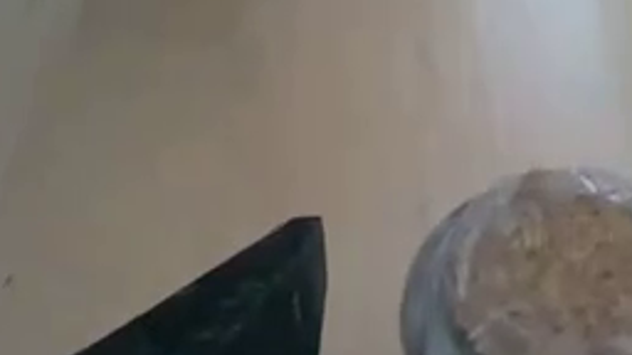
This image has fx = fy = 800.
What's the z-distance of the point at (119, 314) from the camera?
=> roughly 16.5 cm
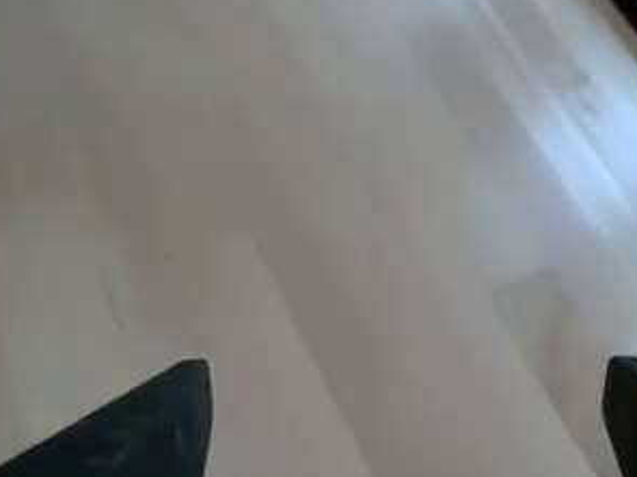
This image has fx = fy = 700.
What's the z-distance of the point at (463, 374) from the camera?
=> roughly 26.9 cm
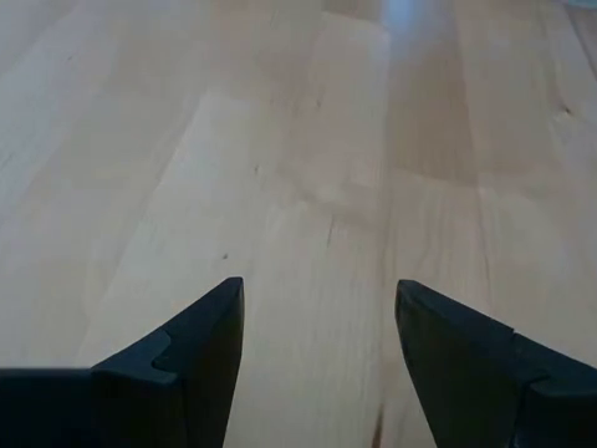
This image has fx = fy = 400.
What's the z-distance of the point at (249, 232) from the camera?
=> roughly 16.0 cm
